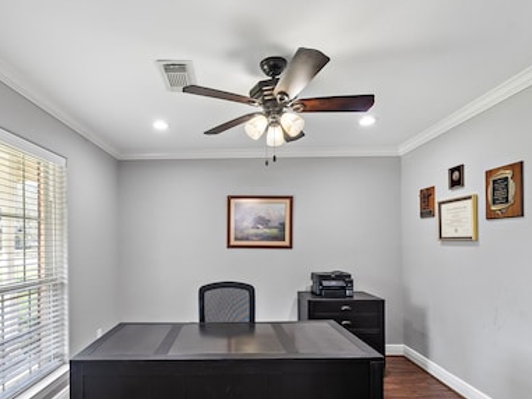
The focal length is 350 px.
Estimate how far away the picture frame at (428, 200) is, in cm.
366.2
